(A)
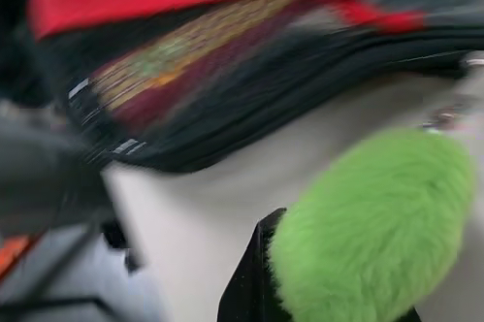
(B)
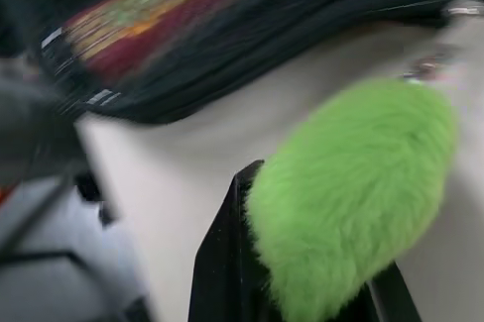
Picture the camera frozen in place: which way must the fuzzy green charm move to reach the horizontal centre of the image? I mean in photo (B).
left
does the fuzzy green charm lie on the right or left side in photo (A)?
right
